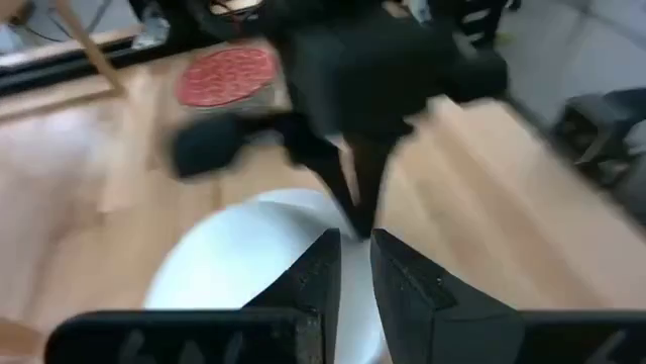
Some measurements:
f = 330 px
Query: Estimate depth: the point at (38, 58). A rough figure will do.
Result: The point at (38, 58) lies at roughly 22 inches from the camera.
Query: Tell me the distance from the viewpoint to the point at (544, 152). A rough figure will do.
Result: The distance from the camera to the point at (544, 152) comes out to 12 inches.
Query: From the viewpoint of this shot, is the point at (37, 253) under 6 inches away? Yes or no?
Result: no
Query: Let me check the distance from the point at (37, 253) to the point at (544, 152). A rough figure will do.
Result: The distance separating the point at (37, 253) and the point at (544, 152) is roughly 19 inches.
